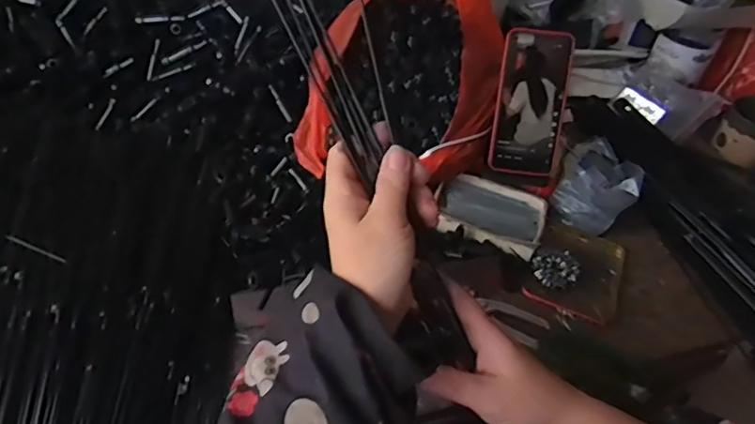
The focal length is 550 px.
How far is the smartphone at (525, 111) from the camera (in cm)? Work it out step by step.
Edges: (542, 30), (520, 175)
True size across the view ≈ 17.0 cm
Apparent size = √((542 − 520)² + (175 − 30)²) = 147 px
Distance from the camera = focal length × true size ÷ apparent size = 550 × 17.0 ÷ 147 = 63.6 cm
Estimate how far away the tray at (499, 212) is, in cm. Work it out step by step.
Edges: (437, 191), (544, 228)
True size across the view ≈ 13.4 cm
Apparent size = √((544 − 437)² + (228 − 191)²) = 113 px
Distance from the camera = focal length × true size ÷ apparent size = 550 × 13.4 ÷ 113 = 65.2 cm
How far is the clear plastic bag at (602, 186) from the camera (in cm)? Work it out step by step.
Edges: (607, 140), (550, 211)
True size across the view ≈ 11.3 cm
Apparent size = √((607 − 550)² + (211 − 140)²) = 91 px
Distance from the camera = focal length × true size ÷ apparent size = 550 × 11.3 ÷ 91 = 68.3 cm
